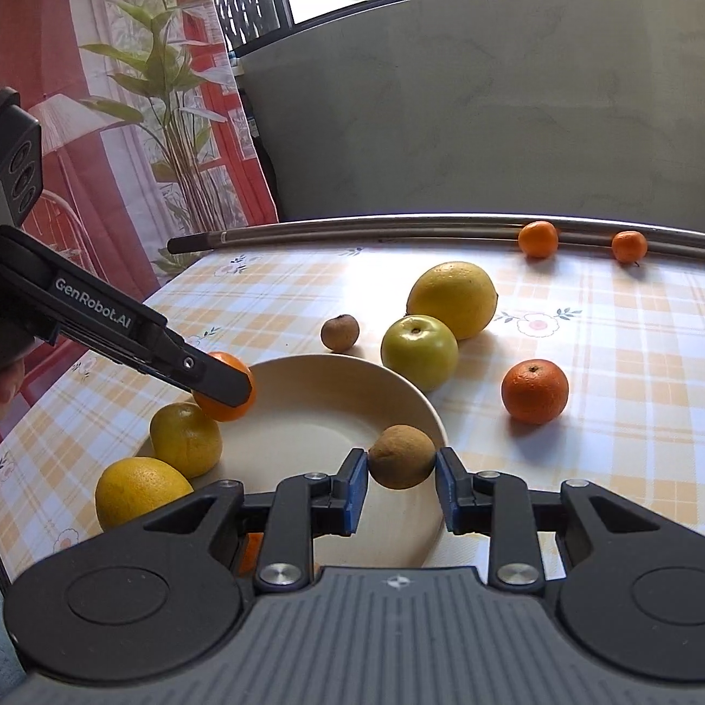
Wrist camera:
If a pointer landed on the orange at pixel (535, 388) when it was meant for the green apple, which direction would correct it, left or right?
Left
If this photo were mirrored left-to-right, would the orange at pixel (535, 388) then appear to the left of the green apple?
Yes
